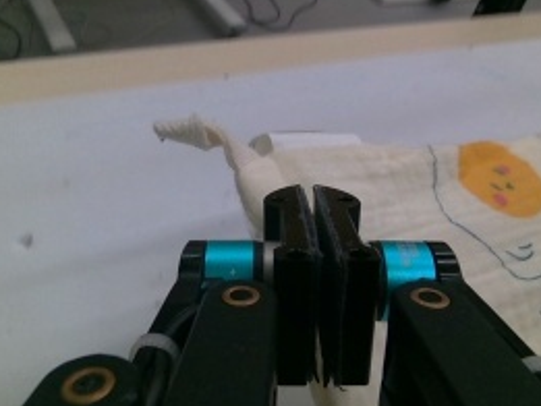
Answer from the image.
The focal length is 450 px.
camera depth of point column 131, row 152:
216 millimeters
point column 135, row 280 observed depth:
168 millimeters
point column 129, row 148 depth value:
218 millimeters
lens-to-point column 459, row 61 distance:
328 millimeters
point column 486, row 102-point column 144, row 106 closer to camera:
Point column 144, row 106
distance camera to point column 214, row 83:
265 millimeters
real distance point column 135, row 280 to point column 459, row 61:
279 millimeters
